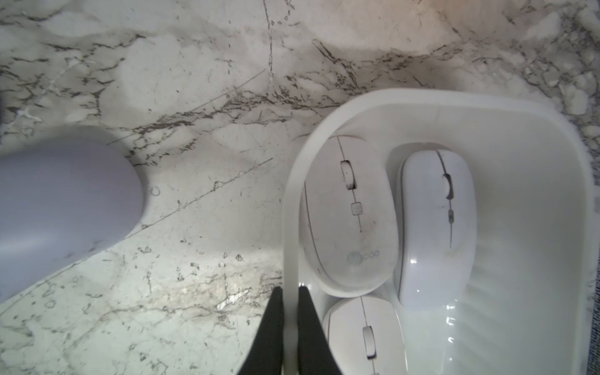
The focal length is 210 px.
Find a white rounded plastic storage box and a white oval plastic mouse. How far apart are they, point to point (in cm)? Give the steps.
White rounded plastic storage box: pixel (542, 321), depth ≈ 13.1 cm
White oval plastic mouse: pixel (436, 189), depth ≈ 12.8 cm
Gap across the image ≈ 10.3 cm
Depth gap = 13.1 - 12.8 = 0.3 cm
Total distance = sqrt(gap across the image^2 + depth gap^2) = sqrt(10.3^2 + 0.3^2) = 10.3 cm
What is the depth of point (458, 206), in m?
0.128
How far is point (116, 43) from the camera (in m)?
0.121
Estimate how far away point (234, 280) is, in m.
0.140
